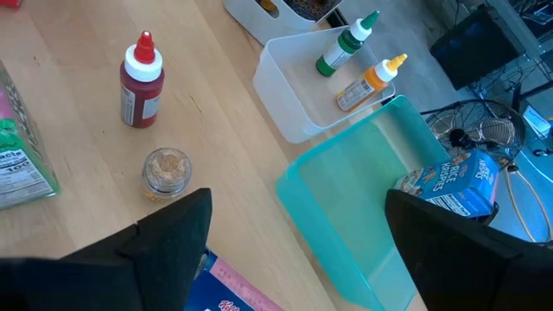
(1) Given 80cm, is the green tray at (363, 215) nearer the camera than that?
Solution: yes
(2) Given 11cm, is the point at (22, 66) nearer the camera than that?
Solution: no
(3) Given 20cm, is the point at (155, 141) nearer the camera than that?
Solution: no
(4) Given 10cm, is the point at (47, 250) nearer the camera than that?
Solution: no
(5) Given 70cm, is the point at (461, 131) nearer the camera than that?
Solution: no
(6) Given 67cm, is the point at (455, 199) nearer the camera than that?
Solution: yes
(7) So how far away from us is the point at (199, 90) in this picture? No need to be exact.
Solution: 34cm
